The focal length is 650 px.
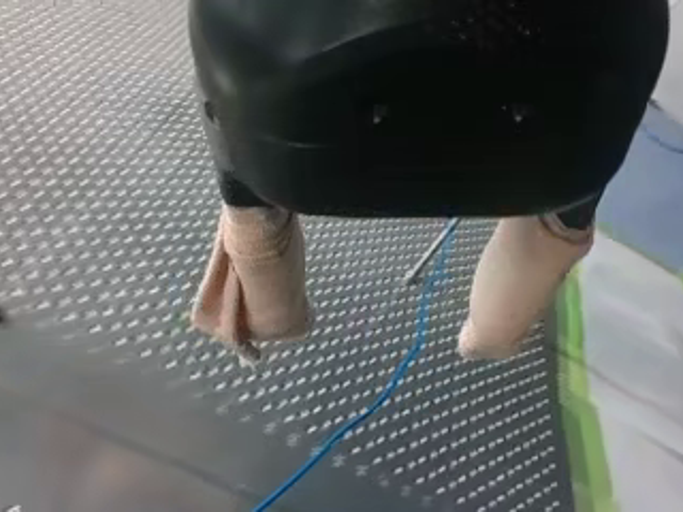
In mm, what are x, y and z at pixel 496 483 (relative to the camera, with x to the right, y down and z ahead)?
(134, 197, 554)

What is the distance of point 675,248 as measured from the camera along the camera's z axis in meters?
1.149

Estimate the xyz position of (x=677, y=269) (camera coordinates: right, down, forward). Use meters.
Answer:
(0.577, 0.024, 1.106)

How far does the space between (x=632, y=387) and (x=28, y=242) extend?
2.196 feet

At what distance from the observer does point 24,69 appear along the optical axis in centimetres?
64.9

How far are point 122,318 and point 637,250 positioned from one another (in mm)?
890

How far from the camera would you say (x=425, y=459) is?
53.6cm

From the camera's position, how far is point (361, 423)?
53.1 centimetres

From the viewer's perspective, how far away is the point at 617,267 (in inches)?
39.23

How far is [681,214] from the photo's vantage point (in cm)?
123.0

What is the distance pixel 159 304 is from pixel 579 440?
0.433m

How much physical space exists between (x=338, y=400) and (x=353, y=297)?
0.130 m

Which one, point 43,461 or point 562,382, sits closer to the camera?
point 43,461

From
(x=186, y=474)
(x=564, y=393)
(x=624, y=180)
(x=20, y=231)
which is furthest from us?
(x=624, y=180)

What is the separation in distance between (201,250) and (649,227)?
890mm

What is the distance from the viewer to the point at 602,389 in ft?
2.420

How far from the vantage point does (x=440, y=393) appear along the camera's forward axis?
603mm

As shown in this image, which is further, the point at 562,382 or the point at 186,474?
the point at 562,382

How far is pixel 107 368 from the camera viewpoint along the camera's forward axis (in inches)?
18.14

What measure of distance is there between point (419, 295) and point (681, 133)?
1.045 metres

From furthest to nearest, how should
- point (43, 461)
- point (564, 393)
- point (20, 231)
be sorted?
point (564, 393), point (20, 231), point (43, 461)

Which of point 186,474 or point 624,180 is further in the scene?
point 624,180

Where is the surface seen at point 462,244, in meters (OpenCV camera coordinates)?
(0.152, -0.015, 0.814)
